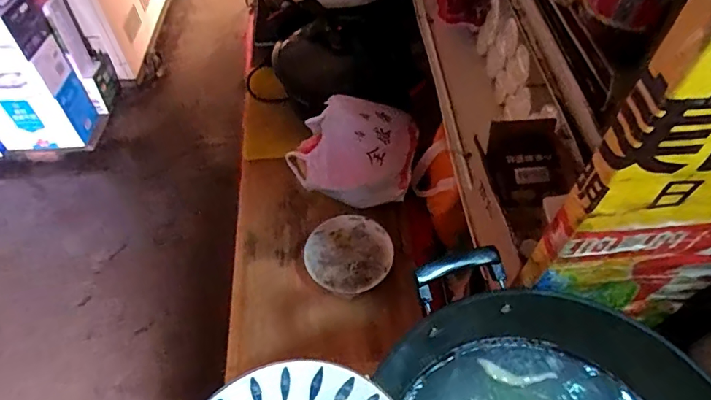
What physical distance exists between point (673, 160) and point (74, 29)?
6.829 ft

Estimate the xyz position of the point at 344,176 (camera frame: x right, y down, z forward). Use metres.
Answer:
(-0.023, -0.051, 1.018)

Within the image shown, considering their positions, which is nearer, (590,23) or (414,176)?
(590,23)

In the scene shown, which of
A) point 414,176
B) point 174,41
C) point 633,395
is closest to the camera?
point 633,395

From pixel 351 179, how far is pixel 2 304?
1352 mm

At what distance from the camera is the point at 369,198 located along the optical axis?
103.6cm

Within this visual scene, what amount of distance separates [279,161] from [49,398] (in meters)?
1.093

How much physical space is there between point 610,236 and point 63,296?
171.1 cm

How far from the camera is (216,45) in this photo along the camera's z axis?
2.461 metres

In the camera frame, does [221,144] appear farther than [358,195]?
Yes

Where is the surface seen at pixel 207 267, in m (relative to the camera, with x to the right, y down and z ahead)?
(-0.502, 0.229, 1.617)

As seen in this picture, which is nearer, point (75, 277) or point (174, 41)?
point (75, 277)

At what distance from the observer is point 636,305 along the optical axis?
0.586 metres

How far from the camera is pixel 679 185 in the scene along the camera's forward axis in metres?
0.378

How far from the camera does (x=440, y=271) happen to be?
519 millimetres

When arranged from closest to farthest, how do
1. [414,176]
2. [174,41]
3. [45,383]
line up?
[414,176] → [45,383] → [174,41]

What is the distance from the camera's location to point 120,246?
5.782 feet

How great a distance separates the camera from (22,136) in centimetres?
192.4

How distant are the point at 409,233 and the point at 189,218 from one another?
3.547ft

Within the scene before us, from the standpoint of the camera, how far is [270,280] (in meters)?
1.020

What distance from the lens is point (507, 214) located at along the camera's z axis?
63.1 cm

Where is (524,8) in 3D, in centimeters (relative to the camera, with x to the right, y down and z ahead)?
(18.8, -21.3, 52.9)

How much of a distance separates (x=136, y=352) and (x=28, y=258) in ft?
1.976
